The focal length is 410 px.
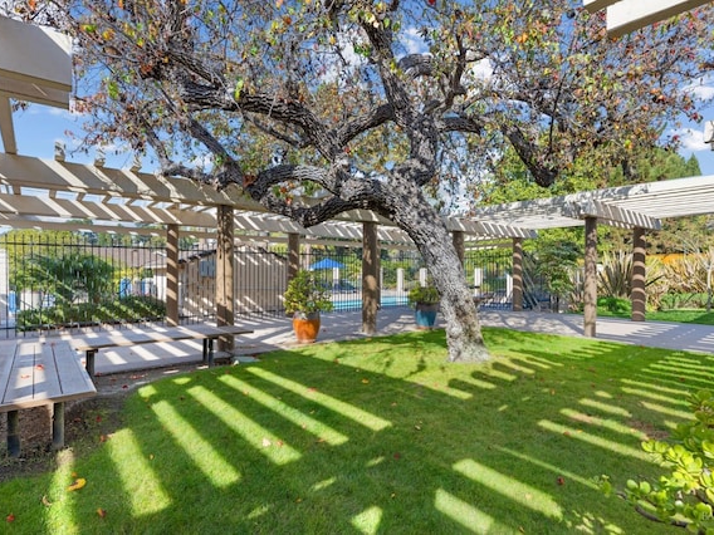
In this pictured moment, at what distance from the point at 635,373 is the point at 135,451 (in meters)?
6.34

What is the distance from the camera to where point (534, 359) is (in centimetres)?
670

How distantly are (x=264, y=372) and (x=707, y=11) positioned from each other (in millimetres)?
7987

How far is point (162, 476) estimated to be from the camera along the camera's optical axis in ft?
9.79

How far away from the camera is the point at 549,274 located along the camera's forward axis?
16230 mm

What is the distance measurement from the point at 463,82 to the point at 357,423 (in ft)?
20.2

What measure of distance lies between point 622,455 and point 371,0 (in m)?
5.65

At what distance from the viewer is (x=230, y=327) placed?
694cm

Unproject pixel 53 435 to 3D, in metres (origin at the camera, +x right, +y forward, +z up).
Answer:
(-2.64, 3.47, -1.46)

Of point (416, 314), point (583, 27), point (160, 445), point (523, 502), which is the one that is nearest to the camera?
point (523, 502)

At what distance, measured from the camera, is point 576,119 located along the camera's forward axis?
668 centimetres

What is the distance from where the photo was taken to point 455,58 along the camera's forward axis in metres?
6.00

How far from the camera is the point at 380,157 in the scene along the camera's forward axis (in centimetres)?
901

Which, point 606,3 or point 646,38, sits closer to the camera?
point 606,3

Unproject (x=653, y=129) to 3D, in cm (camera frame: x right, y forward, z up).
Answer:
(467, 666, 218)

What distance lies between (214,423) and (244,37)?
5.57 meters

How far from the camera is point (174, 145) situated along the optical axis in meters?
7.42

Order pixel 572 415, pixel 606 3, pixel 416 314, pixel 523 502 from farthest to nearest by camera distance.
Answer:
pixel 416 314
pixel 572 415
pixel 523 502
pixel 606 3

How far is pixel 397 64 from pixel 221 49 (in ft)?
9.01

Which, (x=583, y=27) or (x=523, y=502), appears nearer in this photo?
(x=523, y=502)

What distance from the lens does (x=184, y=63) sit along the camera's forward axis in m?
5.69

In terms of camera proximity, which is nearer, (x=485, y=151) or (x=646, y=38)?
(x=646, y=38)

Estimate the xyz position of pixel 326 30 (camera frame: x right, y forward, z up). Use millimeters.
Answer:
(-435, 5715, 3307)
